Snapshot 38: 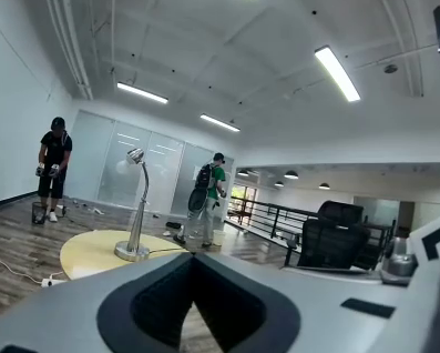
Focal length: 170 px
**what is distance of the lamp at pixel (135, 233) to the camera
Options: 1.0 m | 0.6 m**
0.6 m

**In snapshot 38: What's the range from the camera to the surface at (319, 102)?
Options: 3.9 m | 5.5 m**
3.9 m

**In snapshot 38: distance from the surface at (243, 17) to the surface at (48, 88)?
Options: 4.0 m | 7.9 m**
4.0 m

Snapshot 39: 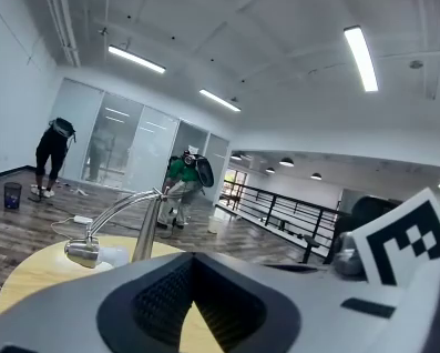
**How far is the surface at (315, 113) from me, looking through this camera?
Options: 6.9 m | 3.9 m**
3.9 m

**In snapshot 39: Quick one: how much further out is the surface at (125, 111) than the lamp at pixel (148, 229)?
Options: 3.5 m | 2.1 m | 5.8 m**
3.5 m

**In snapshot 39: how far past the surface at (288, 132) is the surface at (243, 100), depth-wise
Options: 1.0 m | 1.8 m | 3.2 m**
1.0 m

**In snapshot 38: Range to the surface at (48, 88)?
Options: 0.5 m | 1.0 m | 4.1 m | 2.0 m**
2.0 m

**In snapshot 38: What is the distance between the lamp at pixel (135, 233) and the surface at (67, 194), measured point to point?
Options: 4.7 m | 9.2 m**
4.7 m

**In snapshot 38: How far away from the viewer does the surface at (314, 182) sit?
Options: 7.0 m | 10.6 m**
7.0 m

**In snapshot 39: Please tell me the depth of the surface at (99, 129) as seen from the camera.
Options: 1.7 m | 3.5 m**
3.5 m

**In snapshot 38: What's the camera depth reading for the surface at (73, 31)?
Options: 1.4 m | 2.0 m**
1.4 m

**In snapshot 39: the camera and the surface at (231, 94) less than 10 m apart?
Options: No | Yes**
Yes

